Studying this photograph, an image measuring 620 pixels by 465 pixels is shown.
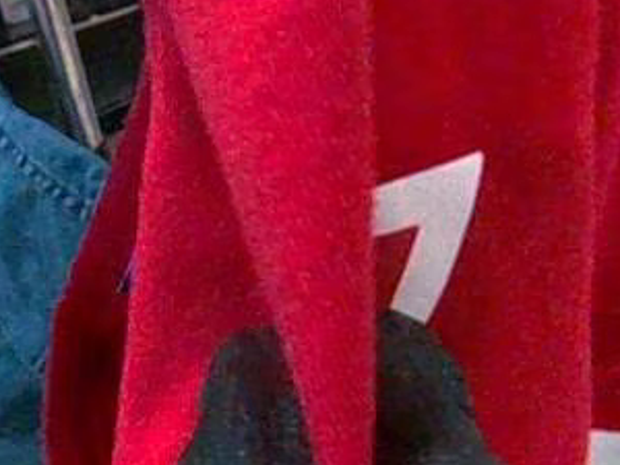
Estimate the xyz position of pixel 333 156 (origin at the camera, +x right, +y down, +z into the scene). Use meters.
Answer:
(0.002, -0.006, 0.065)

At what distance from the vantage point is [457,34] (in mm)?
98

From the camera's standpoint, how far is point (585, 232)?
0.110 m

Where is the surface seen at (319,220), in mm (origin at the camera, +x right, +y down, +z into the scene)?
(1, -1, 65)

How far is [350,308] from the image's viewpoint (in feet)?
0.213

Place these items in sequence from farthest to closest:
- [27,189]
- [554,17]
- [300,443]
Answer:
[27,189], [554,17], [300,443]

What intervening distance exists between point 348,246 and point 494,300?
5.0 cm

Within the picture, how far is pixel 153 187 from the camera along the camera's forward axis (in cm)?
9.5

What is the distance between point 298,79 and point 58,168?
0.388 meters

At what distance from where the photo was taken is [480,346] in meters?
0.110

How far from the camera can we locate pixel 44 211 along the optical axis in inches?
16.91

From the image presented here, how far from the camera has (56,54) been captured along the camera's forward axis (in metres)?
0.502

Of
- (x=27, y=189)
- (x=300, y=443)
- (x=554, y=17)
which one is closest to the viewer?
(x=300, y=443)

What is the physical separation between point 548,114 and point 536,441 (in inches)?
1.73

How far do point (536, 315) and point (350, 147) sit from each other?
0.055m

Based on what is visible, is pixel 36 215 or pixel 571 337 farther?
pixel 36 215

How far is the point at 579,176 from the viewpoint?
10.8 centimetres

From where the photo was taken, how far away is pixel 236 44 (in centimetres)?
6.7

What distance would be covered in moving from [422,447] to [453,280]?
0.044m

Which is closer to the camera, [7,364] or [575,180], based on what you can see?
[575,180]

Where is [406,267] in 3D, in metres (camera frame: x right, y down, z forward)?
(0.012, 0.005, 0.107)
